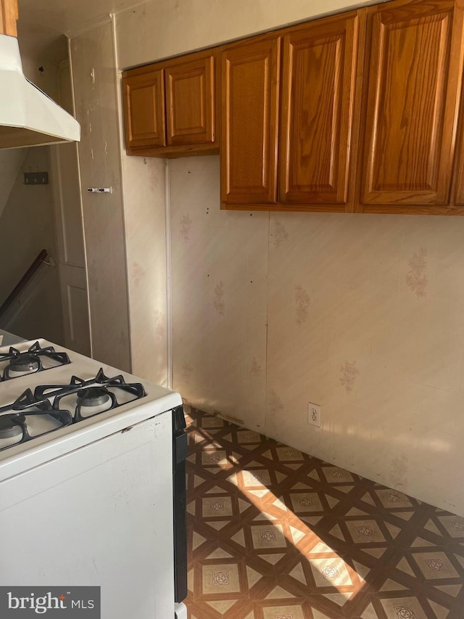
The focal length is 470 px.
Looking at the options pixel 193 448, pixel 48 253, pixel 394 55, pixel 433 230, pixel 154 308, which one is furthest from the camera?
pixel 48 253

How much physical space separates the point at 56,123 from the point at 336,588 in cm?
174

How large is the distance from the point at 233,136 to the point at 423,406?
147cm

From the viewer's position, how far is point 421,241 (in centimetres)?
196

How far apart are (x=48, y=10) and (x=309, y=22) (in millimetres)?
1453

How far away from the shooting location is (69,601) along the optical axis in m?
1.08

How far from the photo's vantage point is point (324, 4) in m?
1.75

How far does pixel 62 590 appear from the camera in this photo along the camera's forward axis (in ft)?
3.47

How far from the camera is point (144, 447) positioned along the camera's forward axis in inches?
46.6

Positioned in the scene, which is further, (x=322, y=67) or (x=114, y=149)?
(x=114, y=149)

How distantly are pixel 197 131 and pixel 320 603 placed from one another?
6.70 feet

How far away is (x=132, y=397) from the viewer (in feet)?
4.16

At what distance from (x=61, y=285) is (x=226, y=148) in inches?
80.8

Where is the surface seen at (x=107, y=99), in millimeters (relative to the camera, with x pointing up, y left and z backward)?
(1189, 703, -2658)

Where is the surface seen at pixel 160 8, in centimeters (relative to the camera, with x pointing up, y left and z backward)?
(148, 35, -232)

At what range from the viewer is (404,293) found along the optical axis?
2.03 meters

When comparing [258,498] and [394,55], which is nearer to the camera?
[394,55]

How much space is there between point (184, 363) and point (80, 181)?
1.34m

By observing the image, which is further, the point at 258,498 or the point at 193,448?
the point at 193,448

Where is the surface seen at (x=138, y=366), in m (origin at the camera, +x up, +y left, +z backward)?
(-0.36, 0.59, -2.99)

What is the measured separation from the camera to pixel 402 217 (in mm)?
1995

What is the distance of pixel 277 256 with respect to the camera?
8.07ft

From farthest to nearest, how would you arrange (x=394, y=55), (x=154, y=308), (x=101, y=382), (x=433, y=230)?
(x=154, y=308), (x=433, y=230), (x=394, y=55), (x=101, y=382)
